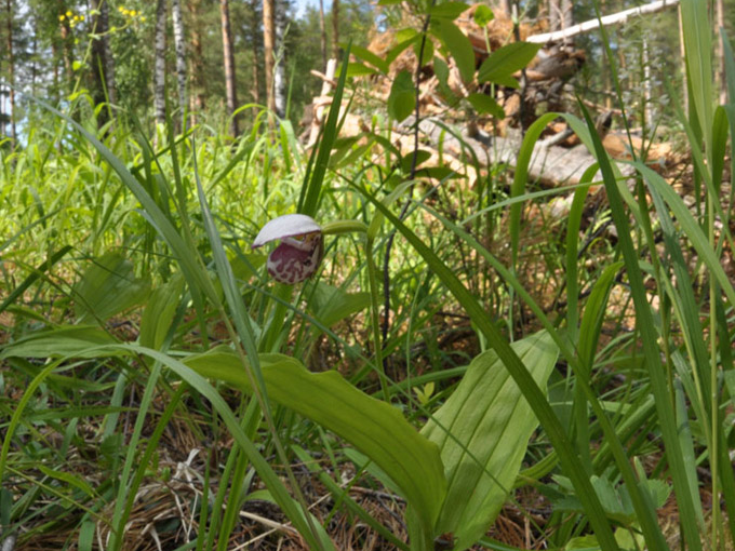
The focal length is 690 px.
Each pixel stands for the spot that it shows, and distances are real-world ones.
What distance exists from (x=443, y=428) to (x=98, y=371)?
824mm

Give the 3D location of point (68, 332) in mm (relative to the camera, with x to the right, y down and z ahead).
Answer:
(-346, 66, 778)

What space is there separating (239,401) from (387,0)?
2.39 ft

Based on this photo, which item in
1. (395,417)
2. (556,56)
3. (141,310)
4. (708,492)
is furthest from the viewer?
(556,56)

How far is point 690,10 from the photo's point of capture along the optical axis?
24.5 inches

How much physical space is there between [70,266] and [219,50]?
3014 centimetres

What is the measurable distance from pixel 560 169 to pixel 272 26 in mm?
11471

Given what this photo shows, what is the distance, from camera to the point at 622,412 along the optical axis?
86cm

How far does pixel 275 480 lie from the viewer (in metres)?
0.47

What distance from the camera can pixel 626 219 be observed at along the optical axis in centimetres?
57

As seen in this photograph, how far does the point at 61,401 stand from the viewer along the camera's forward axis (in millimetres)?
1125

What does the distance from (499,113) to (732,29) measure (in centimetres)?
2753

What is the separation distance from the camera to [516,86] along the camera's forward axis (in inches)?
58.9

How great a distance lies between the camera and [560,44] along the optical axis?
11.1 ft

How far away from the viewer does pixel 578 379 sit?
1.98 feet

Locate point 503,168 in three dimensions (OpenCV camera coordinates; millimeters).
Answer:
(417, -336, 2191)

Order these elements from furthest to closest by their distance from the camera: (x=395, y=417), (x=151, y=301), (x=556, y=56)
(x=556, y=56) → (x=151, y=301) → (x=395, y=417)

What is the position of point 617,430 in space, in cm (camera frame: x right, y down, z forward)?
(28, 18, 83)

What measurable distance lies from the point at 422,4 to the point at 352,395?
97 cm

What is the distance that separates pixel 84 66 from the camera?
7.13 ft

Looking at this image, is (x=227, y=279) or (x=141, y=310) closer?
(x=227, y=279)

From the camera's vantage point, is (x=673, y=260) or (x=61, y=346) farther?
(x=61, y=346)

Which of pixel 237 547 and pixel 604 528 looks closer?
pixel 604 528
